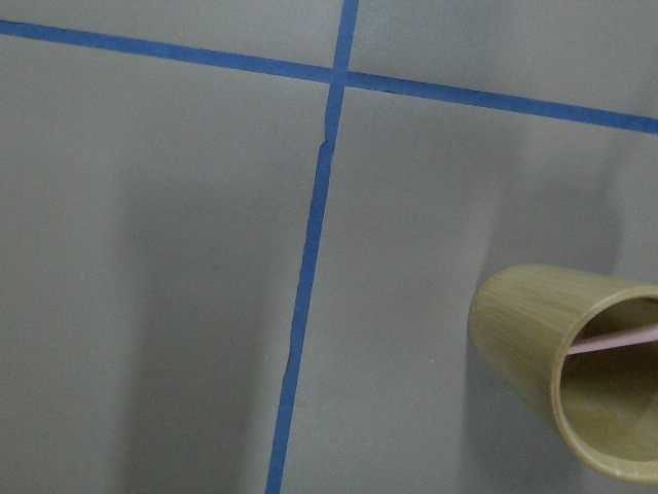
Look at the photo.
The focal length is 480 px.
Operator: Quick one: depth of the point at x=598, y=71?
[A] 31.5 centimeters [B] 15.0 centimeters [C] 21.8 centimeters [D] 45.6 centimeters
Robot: A
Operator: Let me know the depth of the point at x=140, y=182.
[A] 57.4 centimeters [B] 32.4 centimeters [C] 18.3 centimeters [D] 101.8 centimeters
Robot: B
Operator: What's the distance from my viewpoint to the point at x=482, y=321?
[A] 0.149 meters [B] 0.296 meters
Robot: B
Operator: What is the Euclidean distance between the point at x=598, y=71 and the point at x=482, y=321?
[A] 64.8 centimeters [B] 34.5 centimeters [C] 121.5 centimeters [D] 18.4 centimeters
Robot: D
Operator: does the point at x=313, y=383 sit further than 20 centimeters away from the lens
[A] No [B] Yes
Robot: B
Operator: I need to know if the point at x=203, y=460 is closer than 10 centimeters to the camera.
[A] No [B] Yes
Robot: A
